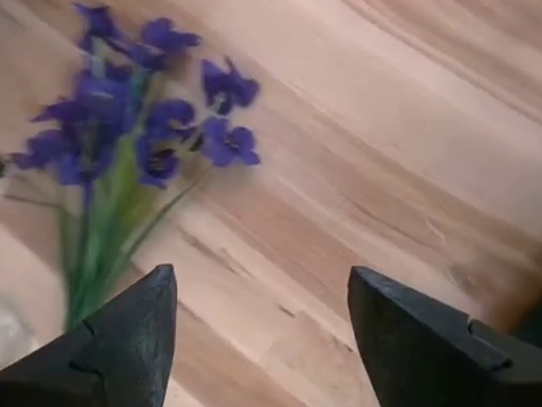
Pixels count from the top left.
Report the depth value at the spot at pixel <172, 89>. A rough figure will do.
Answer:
10 in
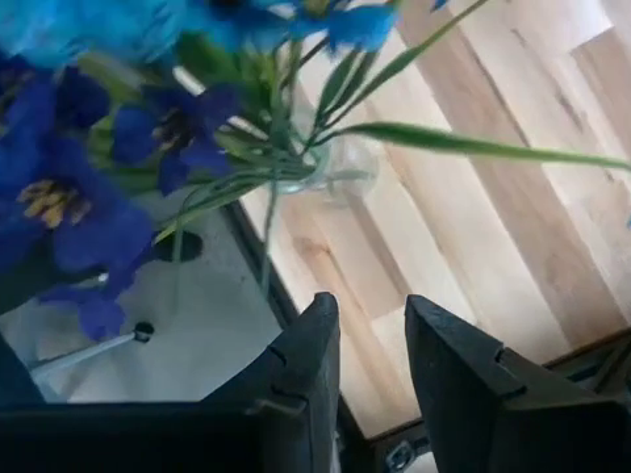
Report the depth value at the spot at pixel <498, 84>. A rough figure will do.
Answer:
12 in
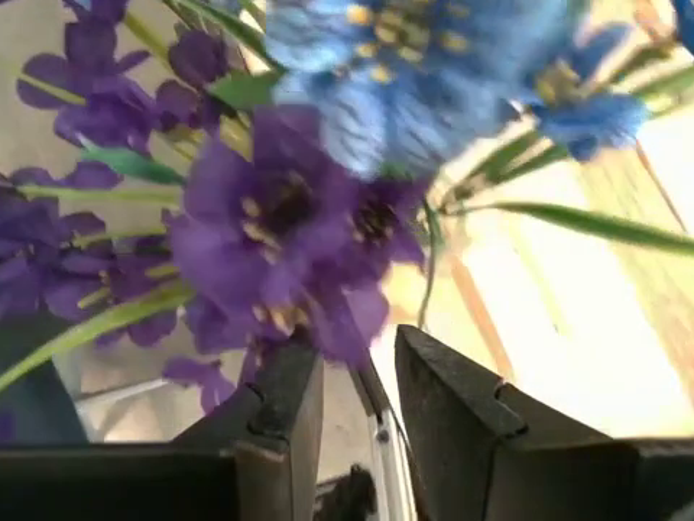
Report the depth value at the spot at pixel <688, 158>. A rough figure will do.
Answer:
12 in
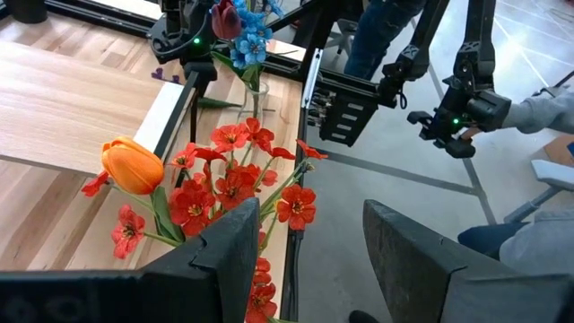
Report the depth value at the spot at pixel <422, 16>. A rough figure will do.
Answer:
28 in
